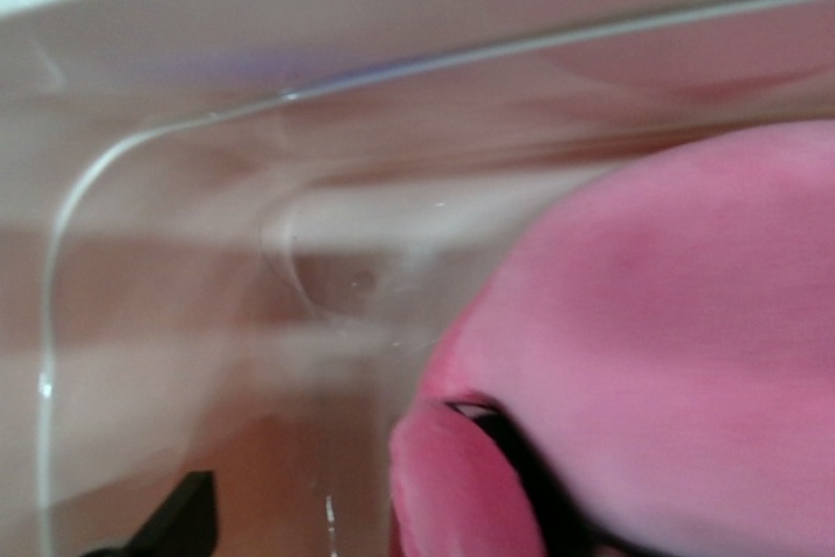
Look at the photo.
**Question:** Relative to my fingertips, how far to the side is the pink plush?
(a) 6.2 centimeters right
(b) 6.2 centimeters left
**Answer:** (a)

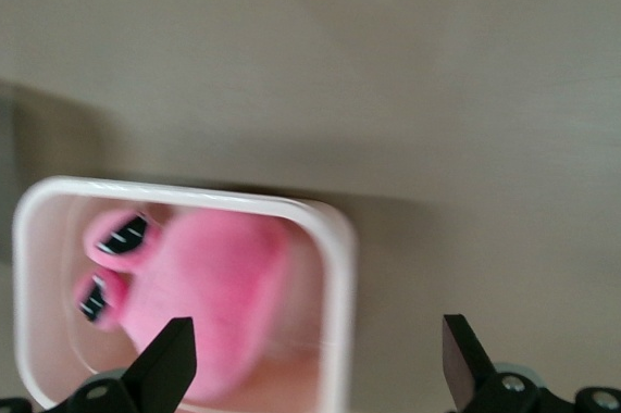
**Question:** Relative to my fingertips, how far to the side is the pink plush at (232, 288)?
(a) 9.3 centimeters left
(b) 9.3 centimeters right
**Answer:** (a)

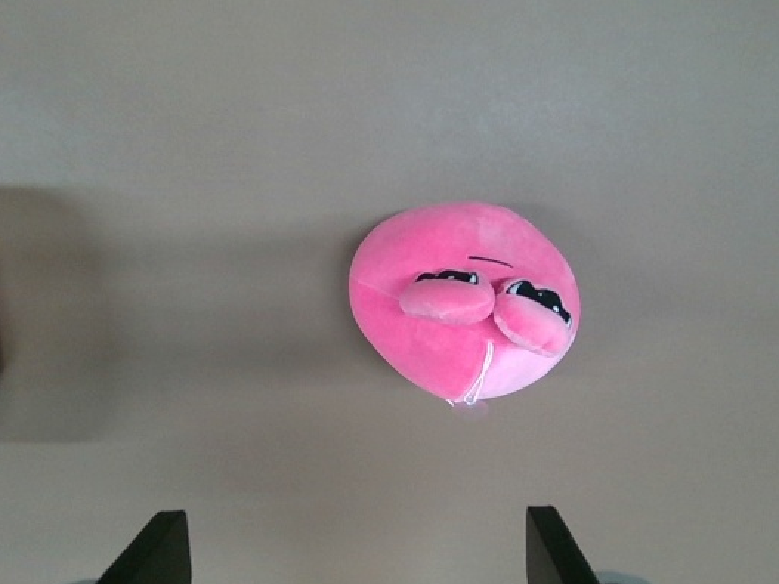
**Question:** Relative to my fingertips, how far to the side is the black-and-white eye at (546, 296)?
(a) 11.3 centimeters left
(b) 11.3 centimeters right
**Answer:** (b)

